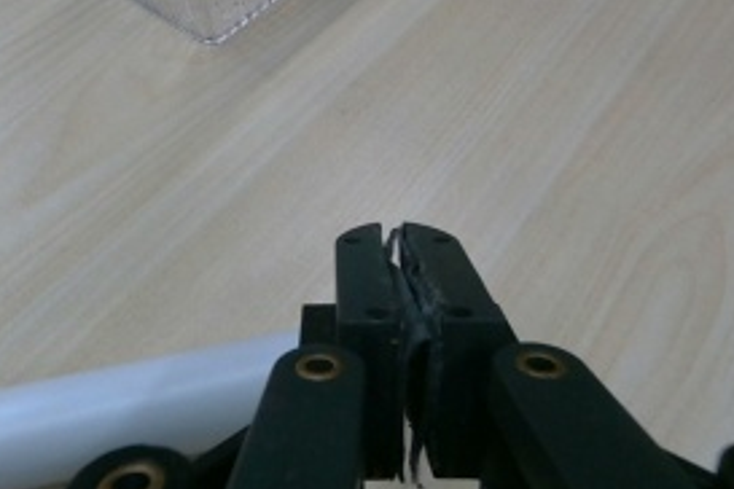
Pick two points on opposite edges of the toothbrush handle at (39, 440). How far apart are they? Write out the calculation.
Real size: about 2.5 cm
Edges: (28, 385), (49, 485)
Apparent size = sqrt((49 - 28)^2 + (485 - 385)^2) = 102 px
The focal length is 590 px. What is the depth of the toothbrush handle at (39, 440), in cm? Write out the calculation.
Depth = focal length * real size / apparent size = 590 * 2.5 / 102 = 14.5 cm
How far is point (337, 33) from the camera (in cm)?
23.4
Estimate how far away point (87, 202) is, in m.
0.191
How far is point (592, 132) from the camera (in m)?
0.209
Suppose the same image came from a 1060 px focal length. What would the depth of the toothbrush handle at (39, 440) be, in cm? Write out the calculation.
Depth = focal length * real size / apparent size = 1060 * 2.5 / 102 = 26.0 cm
